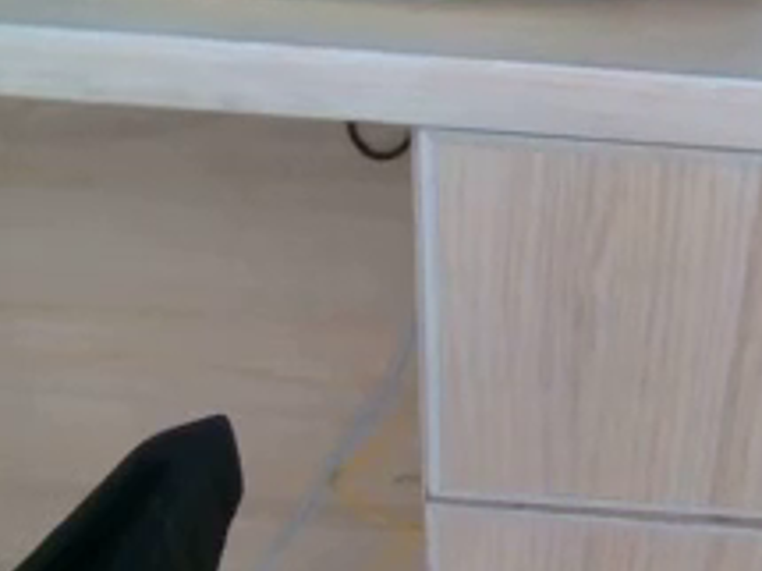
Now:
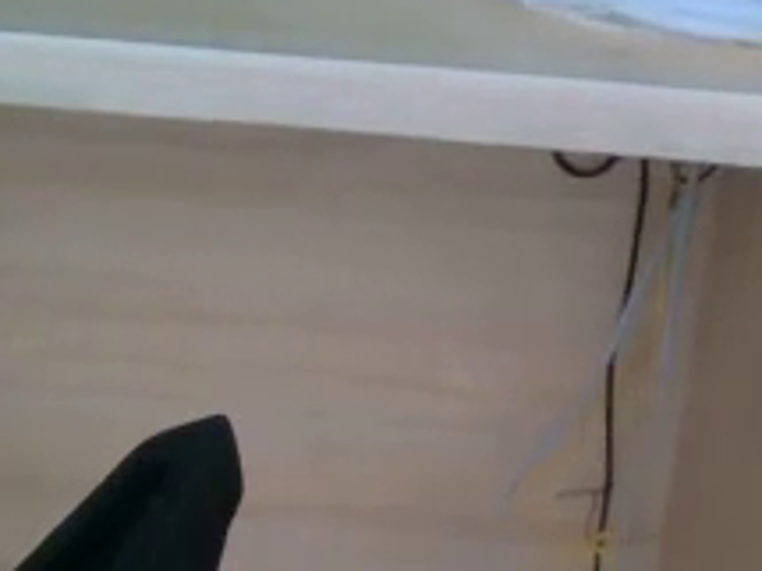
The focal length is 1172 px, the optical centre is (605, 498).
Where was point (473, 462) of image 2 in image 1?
[306, 448]
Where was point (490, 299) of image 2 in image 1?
[303, 283]
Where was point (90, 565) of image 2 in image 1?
on the gripper
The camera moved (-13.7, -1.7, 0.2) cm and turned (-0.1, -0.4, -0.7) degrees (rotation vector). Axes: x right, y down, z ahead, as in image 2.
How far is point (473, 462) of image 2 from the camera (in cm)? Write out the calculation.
Match in image 1: (306, 448)
Lens distortion: small
Without the rotation = (306, 448) rotated by (0.1, 0.4, 0.7) degrees = (315, 442)
Parallax in x = 315 - 473 = -158 px
Pixels from centre = 315 - 605 = -290 px
Depth = (focal length * move right - pixels from centre * move ahead) / parallax = (1172 * (-13.7) - (-290) * 0.2) / (-158) = (-16056.4 - (-58)) / (-158) = -15998.4 / (-158) = 101.3 cm
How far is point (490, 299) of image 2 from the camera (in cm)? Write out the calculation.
Match in image 1: (303, 283)
Lens distortion: small
Without the rotation = (303, 283) rotated by (0.1, 0.4, 0.7) degrees = (314, 278)
Parallax in x = 314 - 490 = -176 px
Pixels from centre = 314 - 605 = -291 px
Depth = (focal length * move right - pixels from centre * move ahead) / parallax = (1172 * (-13.7) - (-291) * 0.2) / (-176) = (-16056.4 - (-58.2)) / (-176) = -15998.2 / (-176) = 90.9 cm
